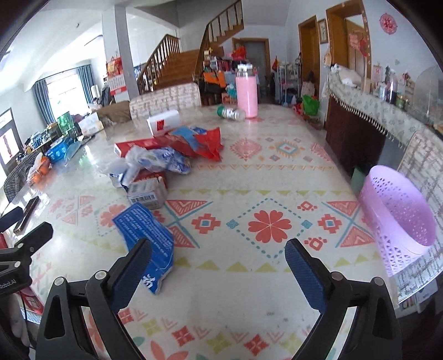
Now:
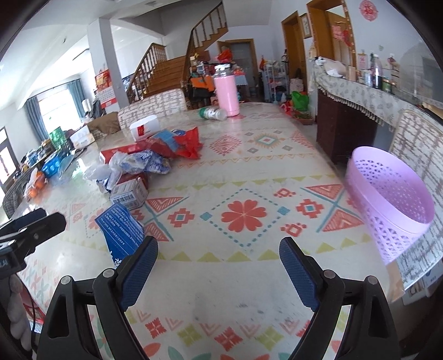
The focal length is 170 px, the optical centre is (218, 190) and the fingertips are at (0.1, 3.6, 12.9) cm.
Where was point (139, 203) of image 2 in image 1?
[159, 204]
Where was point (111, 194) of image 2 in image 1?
[129, 192]
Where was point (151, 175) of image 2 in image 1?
[170, 174]
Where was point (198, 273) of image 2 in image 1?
[227, 282]
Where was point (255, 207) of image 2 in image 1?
[280, 218]
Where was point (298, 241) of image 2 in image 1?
[318, 253]
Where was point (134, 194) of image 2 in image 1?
[155, 195]
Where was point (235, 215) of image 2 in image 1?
[262, 225]
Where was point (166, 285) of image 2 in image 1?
[193, 294]
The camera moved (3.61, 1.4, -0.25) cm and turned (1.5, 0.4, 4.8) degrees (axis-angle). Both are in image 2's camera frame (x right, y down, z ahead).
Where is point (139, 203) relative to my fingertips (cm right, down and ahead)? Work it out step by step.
Same point in image 1: (159, 204)
Lens distortion: too large to triangulate
Estimated depth ≈ 24.5 cm
Right of the camera ≈ -12.4 cm
Down from the camera ≈ 1.9 cm
From the fingertips = (right, down, depth) - fingertips = (-12.4, 1.9, 24.5) - (0.1, 3.6, 12.9) = (-12.5, -1.7, 11.6) cm
If I closed now, would that point be between the fingertips? no
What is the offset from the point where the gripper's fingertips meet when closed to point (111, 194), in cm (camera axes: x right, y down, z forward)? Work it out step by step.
Same point in image 1: (129, 192)
Lens distortion: too large to triangulate
Estimated depth ≈ 23.1 cm
Right of the camera ≈ -16.9 cm
Down from the camera ≈ 0.6 cm
From the fingertips = (right, down, depth) - fingertips = (-16.9, 0.6, 23.1) - (0.1, 3.6, 12.9) = (-17.0, -3.0, 10.2) cm
If I closed now, would that point be between the fingertips? no
